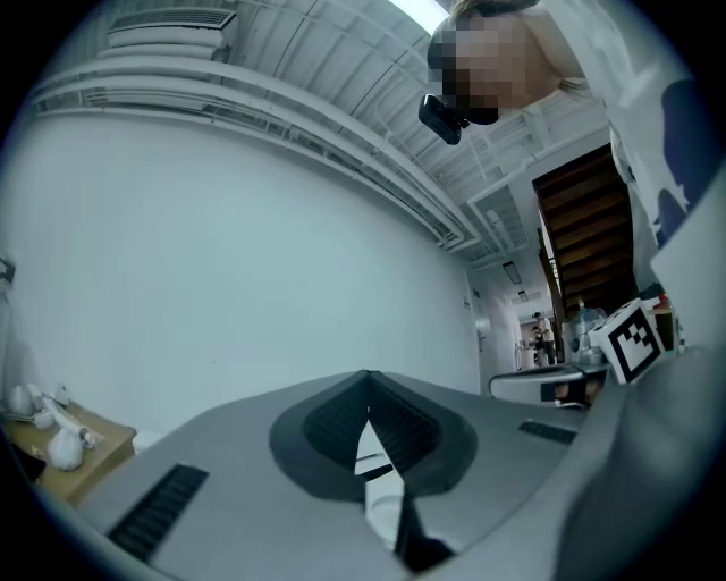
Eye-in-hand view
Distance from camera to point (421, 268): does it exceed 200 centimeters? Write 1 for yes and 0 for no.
0
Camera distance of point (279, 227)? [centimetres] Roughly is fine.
Around 94 centimeters.
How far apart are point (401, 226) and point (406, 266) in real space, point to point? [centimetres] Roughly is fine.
Around 48 centimeters.
